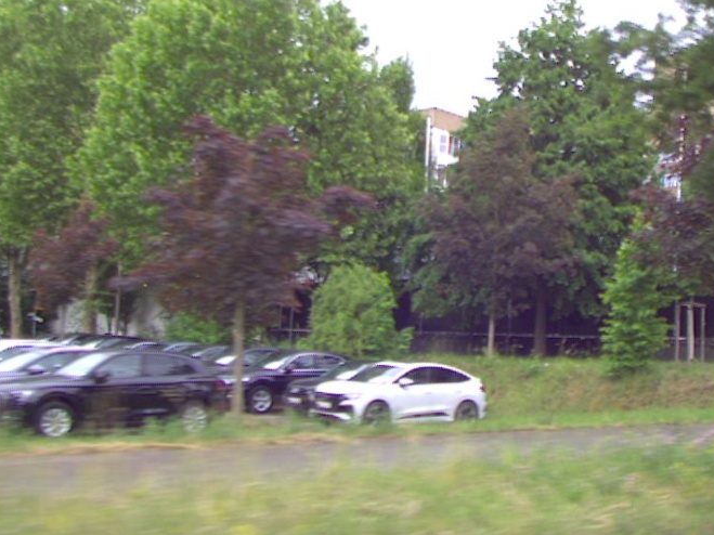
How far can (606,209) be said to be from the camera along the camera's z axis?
107 feet

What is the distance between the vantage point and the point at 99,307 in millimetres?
63963

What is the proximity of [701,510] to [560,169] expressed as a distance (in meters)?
25.9

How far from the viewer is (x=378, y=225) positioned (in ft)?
138

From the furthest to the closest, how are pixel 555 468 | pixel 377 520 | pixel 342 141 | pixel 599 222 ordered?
pixel 342 141 > pixel 599 222 > pixel 555 468 > pixel 377 520

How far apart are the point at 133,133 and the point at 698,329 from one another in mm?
21116

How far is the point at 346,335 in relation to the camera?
32.5 m

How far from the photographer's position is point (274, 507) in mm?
6820

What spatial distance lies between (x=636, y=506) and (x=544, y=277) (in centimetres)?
2776

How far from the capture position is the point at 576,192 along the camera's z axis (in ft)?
101

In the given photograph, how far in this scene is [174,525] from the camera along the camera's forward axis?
6.91 metres

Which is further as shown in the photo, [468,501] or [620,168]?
[620,168]

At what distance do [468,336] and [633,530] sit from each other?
117ft

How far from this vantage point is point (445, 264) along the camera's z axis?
31.0 metres

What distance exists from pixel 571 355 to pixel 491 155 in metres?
7.26

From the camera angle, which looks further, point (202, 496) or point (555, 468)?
point (555, 468)

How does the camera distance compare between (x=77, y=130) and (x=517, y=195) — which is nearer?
(x=517, y=195)

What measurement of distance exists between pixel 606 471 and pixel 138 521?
434 cm

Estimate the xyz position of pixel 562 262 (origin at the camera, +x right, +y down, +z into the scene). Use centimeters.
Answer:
(572, -13, 2948)

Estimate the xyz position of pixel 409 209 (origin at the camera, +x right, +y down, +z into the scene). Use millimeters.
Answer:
(1796, -1877, 36633)

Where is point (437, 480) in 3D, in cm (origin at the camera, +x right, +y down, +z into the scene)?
(70, 178, 919)

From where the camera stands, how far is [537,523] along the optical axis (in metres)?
7.21

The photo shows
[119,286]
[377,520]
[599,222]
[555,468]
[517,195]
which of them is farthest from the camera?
[599,222]
